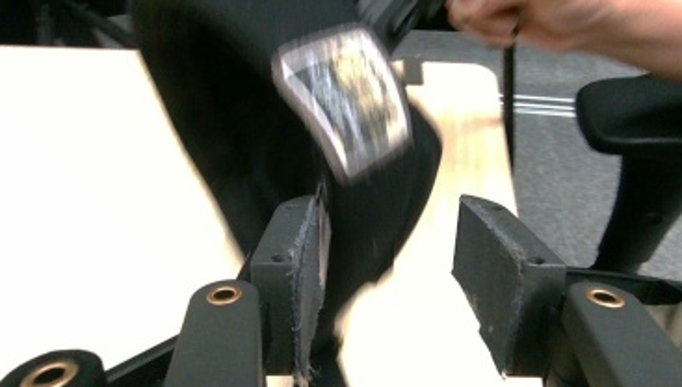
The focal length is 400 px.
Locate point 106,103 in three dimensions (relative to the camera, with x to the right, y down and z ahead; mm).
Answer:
(-236, -91, 414)

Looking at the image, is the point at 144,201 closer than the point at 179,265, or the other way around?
the point at 179,265

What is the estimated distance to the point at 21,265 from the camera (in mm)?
303

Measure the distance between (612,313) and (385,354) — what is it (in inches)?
8.30

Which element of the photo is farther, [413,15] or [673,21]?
[673,21]

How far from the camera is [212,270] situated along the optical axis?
11.58 inches

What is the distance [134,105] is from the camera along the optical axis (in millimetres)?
410

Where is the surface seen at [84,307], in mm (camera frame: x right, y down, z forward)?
(-177, 79, 281)

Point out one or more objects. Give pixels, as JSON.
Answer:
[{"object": "white label", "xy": [346, 95]}, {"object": "black cap", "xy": [266, 120]}]

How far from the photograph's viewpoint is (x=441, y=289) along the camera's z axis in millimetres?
278

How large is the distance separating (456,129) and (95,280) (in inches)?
12.55

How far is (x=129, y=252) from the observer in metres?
0.307

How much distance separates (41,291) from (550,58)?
1.708 metres

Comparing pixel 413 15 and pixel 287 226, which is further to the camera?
pixel 413 15

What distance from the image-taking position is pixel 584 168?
1.188 meters

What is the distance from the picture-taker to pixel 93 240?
0.314m

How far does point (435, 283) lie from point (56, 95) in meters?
0.420

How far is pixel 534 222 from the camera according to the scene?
1.085 m
